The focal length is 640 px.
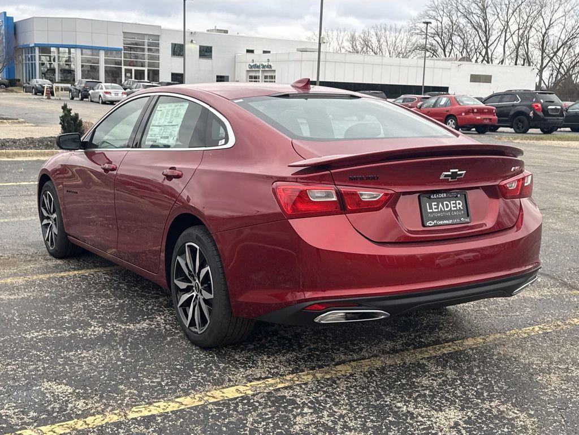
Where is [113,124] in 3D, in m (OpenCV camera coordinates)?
(-1.40, -0.73, 5.11)

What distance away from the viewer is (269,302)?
3.34 metres

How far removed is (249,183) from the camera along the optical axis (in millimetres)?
3438

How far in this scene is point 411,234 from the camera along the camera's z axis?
3.27 meters

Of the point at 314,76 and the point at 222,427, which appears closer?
the point at 222,427

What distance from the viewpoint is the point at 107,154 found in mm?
4867

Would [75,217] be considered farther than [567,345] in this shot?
Yes

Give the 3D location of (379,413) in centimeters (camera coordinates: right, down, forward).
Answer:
(43, 94, 310)

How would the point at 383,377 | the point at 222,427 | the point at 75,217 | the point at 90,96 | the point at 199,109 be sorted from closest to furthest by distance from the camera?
the point at 222,427 < the point at 383,377 < the point at 199,109 < the point at 75,217 < the point at 90,96

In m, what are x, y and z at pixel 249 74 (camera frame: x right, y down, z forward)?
(-4.93, -17.41, 78.50)

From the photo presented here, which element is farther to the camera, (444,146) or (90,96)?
(90,96)

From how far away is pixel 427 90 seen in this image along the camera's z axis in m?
74.2

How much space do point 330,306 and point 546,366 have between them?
1.42 metres

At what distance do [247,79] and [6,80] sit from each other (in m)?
27.6

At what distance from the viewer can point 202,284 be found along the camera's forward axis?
3762mm

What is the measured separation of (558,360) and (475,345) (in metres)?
0.48

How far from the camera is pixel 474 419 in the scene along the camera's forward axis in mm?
3064

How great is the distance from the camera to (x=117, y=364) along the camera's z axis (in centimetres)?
356

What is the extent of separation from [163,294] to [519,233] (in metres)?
2.61

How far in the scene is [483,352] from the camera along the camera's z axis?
388 cm

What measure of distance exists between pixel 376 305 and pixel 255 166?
3.22ft

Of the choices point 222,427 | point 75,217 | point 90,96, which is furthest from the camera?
point 90,96

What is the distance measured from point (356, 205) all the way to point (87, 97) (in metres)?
50.6
